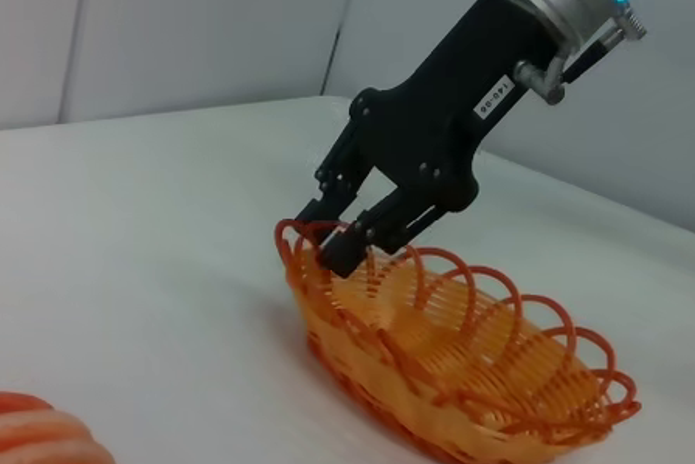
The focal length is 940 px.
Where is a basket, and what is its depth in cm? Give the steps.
Position in the image: (540, 401)
Endpoints: (286, 266), (604, 439)
Apparent size = √((604 - 286)² + (439 - 266)²) = 362 px
Actual size ≈ 14.9 cm
Depth = focal length × actual size / apparent size = 940 × 14.9 / 362 = 38.7 cm
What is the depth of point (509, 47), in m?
0.377
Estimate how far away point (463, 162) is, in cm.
39.3
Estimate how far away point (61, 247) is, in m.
0.448
